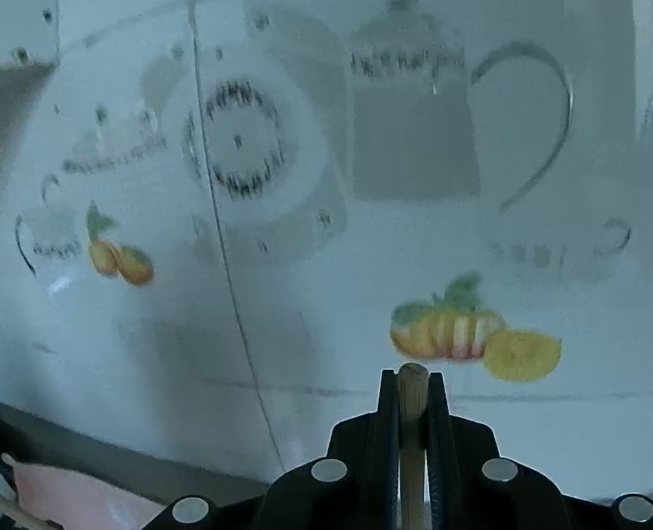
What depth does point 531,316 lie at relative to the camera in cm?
22.5

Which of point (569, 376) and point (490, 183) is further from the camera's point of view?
point (569, 376)

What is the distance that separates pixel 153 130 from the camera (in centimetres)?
25.2

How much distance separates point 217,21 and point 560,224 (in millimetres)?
214

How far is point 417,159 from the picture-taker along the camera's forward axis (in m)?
0.213

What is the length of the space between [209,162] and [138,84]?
73mm

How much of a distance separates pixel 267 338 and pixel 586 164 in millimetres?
214

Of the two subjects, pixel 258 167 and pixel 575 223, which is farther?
pixel 258 167

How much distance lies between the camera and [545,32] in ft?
0.555

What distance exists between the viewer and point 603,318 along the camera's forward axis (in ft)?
0.693

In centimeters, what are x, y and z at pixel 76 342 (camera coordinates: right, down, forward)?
(-23.4, 6.8, 35.9)

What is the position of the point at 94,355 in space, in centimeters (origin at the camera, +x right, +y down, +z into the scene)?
(-21.1, 7.8, 35.6)

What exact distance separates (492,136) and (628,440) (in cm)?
22.5

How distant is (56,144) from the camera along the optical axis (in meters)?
0.281

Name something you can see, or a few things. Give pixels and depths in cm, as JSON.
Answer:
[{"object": "wooden chopstick", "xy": [412, 513], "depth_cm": 10.7}]

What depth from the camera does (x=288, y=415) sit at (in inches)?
12.11

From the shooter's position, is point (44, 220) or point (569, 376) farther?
point (44, 220)

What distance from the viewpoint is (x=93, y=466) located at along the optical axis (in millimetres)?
406
